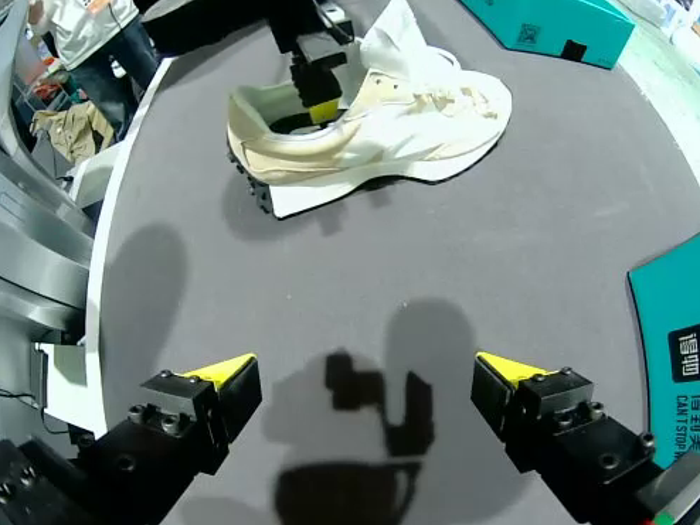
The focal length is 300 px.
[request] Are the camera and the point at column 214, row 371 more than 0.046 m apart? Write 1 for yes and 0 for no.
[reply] 1
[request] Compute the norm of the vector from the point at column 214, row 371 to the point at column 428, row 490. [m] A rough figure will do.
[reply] 0.21 m.
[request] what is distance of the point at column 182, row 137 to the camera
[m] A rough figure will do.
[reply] 0.34 m.
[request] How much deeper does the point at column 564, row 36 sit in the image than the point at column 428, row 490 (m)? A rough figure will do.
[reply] 0.11 m.
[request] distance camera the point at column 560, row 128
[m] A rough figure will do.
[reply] 0.30 m.
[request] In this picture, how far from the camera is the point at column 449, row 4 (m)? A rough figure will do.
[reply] 0.42 m.
